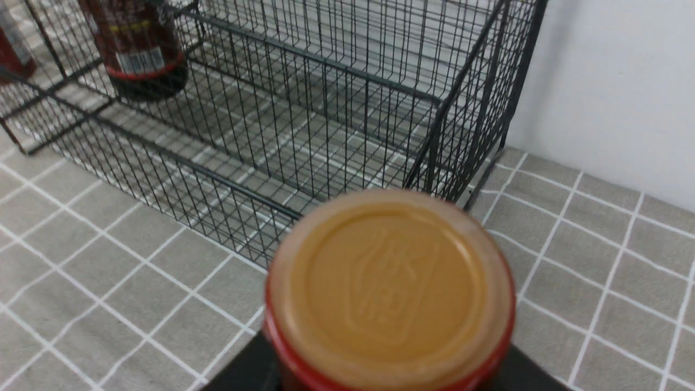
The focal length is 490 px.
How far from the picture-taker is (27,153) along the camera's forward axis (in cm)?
43.7

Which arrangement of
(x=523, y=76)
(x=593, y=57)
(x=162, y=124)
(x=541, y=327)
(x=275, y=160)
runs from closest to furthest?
1. (x=541, y=327)
2. (x=593, y=57)
3. (x=523, y=76)
4. (x=275, y=160)
5. (x=162, y=124)

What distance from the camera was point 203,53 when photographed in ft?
1.684

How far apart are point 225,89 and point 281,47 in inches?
9.65

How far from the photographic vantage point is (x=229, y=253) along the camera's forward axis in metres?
0.366

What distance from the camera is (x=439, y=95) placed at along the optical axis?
0.451 meters

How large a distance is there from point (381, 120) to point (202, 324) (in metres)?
0.239

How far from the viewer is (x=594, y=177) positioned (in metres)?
0.416

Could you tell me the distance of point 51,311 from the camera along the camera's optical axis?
0.336m

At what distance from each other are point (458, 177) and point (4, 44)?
0.469 metres

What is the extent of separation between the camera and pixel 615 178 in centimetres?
40.8

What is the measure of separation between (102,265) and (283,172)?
6.03 inches

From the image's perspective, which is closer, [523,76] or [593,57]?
[593,57]

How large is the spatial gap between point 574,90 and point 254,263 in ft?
0.900

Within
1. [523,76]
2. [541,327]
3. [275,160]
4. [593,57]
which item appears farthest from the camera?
[275,160]

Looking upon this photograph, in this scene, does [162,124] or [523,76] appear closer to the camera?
[523,76]

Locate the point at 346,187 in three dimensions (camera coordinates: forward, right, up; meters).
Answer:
(0.402, -0.010, 0.014)

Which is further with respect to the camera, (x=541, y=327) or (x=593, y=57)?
(x=593, y=57)

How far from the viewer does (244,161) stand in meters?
0.425

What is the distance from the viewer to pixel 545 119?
0.408m

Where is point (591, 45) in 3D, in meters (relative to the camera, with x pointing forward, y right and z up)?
(0.349, 0.164, 0.112)

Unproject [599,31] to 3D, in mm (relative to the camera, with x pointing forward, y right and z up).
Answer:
(340, 165, 119)

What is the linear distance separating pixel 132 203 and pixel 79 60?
0.228m
